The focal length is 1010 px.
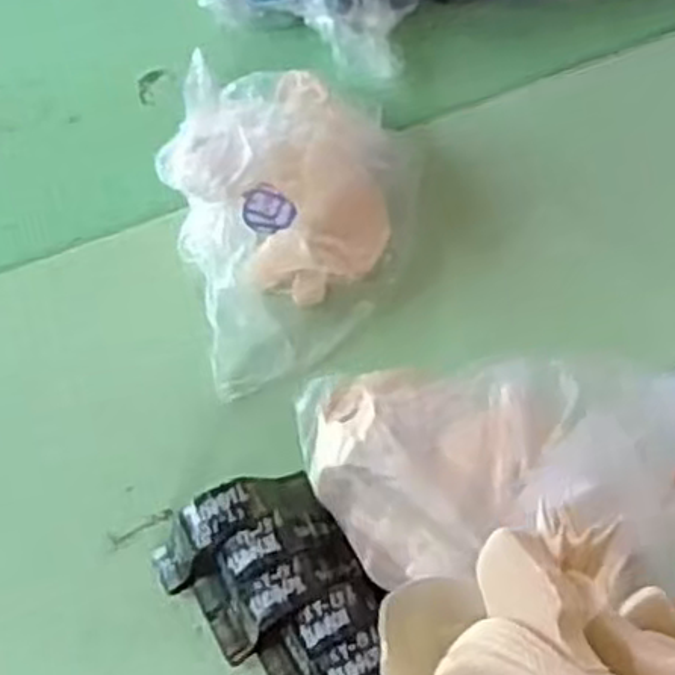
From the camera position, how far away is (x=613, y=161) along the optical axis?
83.4 centimetres

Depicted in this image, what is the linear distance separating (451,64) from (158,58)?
0.849 feet

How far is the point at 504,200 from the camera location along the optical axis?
0.825m

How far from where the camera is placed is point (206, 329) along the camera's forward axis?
809 mm

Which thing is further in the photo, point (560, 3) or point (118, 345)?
point (560, 3)

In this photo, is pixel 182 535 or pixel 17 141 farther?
pixel 17 141

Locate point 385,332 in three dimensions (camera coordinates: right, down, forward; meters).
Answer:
(0.037, -0.004, 0.771)

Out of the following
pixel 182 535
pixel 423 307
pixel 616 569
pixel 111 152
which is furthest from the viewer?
pixel 111 152

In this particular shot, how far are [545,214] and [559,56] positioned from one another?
176mm

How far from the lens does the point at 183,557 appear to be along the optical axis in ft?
2.308

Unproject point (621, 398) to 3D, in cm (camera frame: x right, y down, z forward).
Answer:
(16.7, 3.6, 58.2)

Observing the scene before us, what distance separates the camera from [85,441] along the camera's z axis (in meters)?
0.796

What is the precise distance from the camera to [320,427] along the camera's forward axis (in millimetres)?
698

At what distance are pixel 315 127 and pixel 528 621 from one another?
0.515 metres

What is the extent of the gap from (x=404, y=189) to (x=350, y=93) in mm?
111

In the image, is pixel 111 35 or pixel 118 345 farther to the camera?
pixel 111 35

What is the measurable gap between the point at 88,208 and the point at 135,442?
0.214m

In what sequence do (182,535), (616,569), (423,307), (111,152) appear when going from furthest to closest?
(111,152), (423,307), (182,535), (616,569)

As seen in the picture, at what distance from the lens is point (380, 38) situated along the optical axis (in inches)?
34.48

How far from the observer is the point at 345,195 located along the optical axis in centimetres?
78.7

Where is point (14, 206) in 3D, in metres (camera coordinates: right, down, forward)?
(-0.268, -0.109, 0.886)

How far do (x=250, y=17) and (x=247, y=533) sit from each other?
0.473m

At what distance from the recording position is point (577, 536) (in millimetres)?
373
